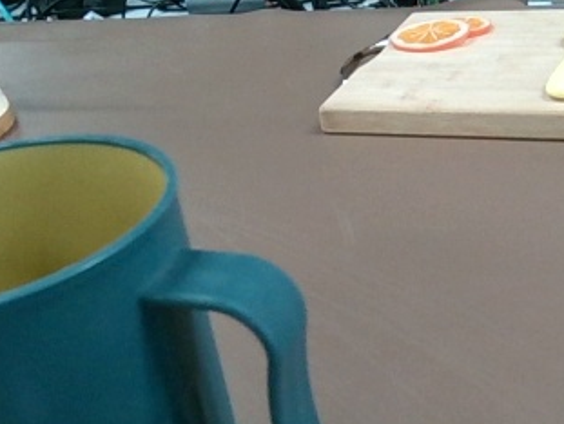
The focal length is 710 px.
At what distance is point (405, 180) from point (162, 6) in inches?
24.48

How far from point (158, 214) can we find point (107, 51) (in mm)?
589

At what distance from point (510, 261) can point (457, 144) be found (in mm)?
130

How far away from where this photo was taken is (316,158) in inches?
16.02

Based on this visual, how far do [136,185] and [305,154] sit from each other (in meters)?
0.24

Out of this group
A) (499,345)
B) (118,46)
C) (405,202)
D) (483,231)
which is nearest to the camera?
(499,345)

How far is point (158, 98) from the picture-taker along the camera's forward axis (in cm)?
55.1

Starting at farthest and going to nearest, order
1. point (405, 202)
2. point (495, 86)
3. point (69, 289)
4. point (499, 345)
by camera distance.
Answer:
point (495, 86)
point (405, 202)
point (499, 345)
point (69, 289)

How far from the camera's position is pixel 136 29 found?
77.7 cm

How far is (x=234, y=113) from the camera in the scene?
49.8 centimetres

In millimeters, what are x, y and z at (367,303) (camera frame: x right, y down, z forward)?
(33, 36, 272)

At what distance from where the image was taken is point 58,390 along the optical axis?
13.6 centimetres

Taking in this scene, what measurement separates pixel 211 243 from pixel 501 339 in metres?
0.15

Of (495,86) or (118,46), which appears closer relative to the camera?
(495,86)

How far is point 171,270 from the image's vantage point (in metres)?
0.15

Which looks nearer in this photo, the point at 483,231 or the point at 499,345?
the point at 499,345

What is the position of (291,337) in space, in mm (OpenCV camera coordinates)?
(2, 26, 145)

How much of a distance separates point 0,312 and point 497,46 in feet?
1.46

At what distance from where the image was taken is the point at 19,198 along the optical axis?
0.20 metres

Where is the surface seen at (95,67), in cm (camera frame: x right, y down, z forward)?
(-15.8, -12.3, 65.8)

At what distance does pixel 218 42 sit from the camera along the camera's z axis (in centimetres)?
67.7

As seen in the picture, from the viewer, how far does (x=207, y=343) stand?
161 mm
